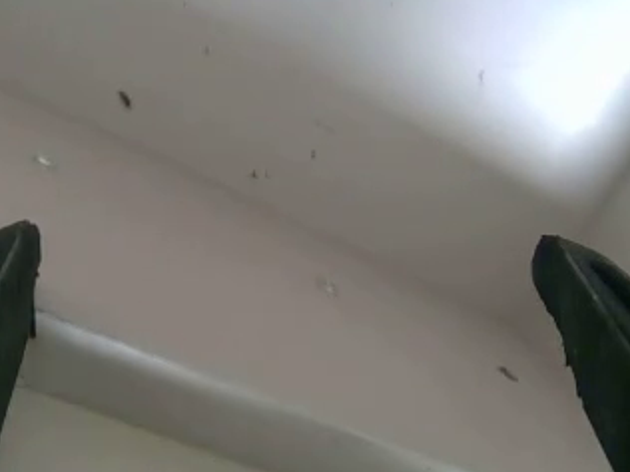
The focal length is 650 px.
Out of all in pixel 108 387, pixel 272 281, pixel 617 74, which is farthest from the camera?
pixel 617 74

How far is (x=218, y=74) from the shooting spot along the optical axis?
0.24 meters

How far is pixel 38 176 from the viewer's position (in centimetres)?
18.2

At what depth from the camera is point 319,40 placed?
0.24 m

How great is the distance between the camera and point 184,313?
6.34 inches

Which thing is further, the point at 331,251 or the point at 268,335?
the point at 331,251

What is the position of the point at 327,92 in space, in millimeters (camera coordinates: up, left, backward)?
(54, -4, -251)

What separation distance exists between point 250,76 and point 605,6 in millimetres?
139

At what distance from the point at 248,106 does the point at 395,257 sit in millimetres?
87

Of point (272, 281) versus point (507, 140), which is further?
point (507, 140)

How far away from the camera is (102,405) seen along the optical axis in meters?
0.14

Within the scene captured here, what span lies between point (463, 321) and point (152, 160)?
135 mm

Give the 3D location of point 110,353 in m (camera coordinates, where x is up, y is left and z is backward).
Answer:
(-0.026, 0.045, -0.137)

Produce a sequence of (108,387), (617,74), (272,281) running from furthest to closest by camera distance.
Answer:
(617,74)
(272,281)
(108,387)

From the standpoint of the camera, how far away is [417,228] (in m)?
0.28

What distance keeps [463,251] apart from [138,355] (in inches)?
6.96

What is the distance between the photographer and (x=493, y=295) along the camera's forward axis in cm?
28.8

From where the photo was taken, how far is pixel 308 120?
253mm

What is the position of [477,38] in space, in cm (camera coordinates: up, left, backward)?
(7.4, -6.0, -25.9)

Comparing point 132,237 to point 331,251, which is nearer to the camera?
point 132,237

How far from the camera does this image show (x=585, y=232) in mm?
289

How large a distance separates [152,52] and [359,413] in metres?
0.15

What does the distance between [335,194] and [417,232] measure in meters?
0.04
